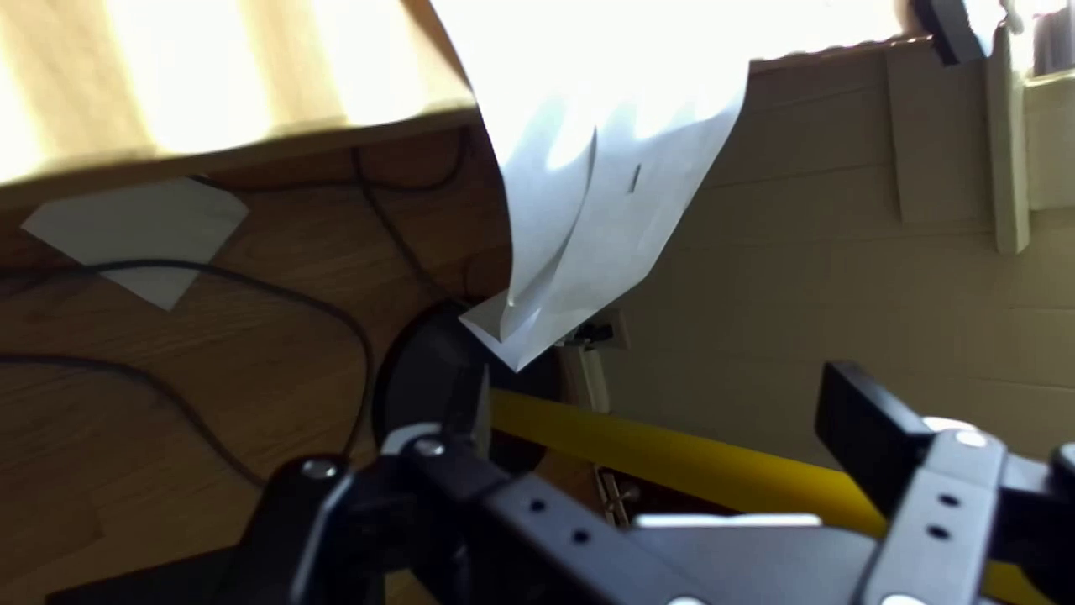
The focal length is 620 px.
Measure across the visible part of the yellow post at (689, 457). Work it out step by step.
Real size ≈ 6.6 cm
Opposite edges: (681, 491), (694, 436)
Size in pixels = √((694 − 681)² + (491 − 436)²) = 57 px
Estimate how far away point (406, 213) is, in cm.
90.5
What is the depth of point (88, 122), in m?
0.082
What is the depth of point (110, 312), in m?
0.667
